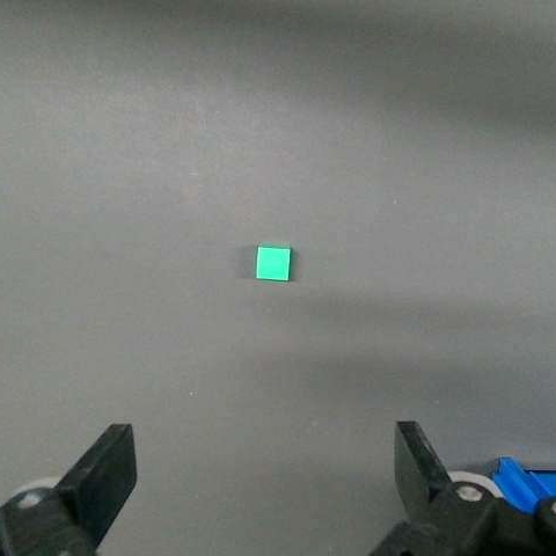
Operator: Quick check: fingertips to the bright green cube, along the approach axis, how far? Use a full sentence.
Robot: Along the gripper's pointing direction, the bright green cube lies ahead of the fingertips by 13.5 in.
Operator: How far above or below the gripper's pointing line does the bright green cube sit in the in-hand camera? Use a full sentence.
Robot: Relative to where the jaws point in the wrist view, the bright green cube is 2.4 in up.
